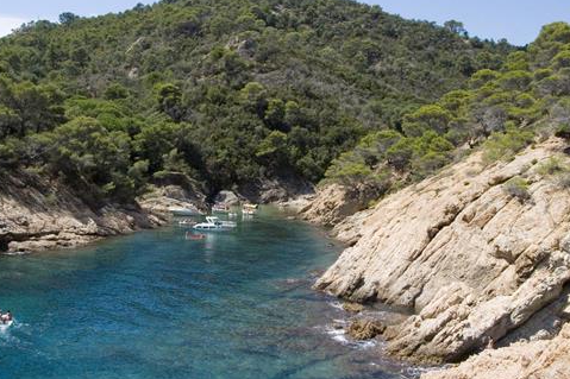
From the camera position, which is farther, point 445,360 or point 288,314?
point 288,314

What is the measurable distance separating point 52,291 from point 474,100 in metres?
54.6

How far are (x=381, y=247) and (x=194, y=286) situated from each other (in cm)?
1512

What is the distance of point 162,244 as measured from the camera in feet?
218

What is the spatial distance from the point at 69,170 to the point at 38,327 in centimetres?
4010

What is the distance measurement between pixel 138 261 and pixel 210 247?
35.9 feet

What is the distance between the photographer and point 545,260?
34.0 metres

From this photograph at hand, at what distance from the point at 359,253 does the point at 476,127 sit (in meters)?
32.7

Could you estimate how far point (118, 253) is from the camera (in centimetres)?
5936

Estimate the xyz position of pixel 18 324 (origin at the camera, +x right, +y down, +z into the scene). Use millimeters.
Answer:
(-16519, 8419, 35760)

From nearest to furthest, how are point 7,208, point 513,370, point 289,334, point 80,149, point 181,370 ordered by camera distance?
1. point 513,370
2. point 181,370
3. point 289,334
4. point 7,208
5. point 80,149

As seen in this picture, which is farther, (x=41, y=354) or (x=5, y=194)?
(x=5, y=194)

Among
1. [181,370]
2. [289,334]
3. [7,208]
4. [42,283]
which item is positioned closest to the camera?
[181,370]

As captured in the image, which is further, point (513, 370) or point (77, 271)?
point (77, 271)

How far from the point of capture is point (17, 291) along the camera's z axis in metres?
43.2

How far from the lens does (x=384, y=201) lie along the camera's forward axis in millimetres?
74199

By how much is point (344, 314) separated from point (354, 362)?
8.86 m

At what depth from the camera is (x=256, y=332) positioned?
1421 inches

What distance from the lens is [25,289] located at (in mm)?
44017

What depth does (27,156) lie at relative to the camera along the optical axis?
68711 millimetres

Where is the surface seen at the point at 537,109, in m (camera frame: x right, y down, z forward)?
(22.91, -7.29, 55.03)

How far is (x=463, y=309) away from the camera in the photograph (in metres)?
32.5

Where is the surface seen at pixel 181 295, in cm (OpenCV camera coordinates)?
(-787, 804, 4451)
